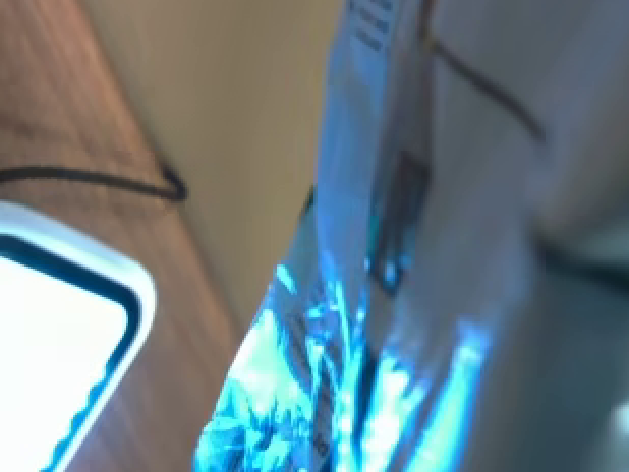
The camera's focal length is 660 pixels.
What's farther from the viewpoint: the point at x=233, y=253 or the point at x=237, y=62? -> the point at x=233, y=253
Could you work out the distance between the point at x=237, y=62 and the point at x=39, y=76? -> ~0.081 m
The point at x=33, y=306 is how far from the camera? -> ~0.191 m
